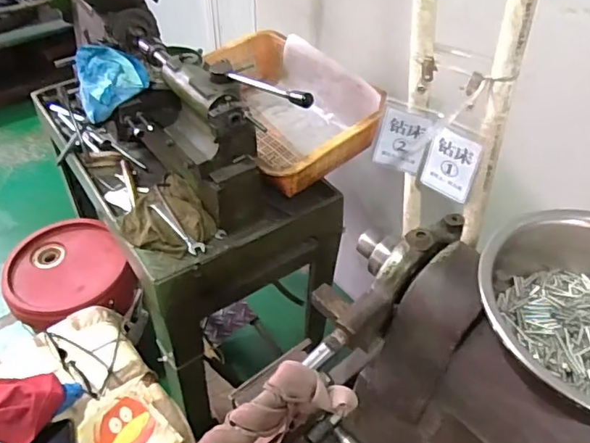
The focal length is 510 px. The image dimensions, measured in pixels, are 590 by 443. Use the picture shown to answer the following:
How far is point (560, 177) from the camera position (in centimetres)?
84.6

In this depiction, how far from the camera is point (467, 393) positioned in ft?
1.52

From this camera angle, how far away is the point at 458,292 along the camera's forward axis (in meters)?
0.46

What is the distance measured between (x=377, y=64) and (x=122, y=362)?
80.5 centimetres

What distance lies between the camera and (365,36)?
1.14 metres

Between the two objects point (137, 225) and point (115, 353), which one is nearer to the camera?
point (115, 353)

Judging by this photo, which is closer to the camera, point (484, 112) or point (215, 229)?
point (484, 112)

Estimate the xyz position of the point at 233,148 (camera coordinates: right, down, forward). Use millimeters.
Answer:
(-99, -117, 813)

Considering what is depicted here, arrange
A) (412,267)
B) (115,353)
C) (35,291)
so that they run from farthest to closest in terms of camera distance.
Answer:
(35,291) > (115,353) > (412,267)

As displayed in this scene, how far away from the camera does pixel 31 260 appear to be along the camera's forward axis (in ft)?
4.17

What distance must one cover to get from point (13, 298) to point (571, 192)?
47.09 inches

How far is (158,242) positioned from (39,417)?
29.8cm

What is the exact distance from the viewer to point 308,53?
41.97 inches

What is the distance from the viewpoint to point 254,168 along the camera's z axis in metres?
0.83

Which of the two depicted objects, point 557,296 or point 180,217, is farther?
point 180,217

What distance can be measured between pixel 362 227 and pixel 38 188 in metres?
1.52

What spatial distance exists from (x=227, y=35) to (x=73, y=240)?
76.0cm

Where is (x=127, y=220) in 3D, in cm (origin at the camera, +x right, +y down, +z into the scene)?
(-28.2, -0.1, 85.0)

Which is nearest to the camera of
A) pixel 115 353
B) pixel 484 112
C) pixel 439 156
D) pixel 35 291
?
pixel 484 112

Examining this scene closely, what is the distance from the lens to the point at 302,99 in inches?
25.81

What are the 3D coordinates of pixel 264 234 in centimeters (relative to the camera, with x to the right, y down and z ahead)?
(-5.1, 2.1, 85.6)

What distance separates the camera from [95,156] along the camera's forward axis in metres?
1.04
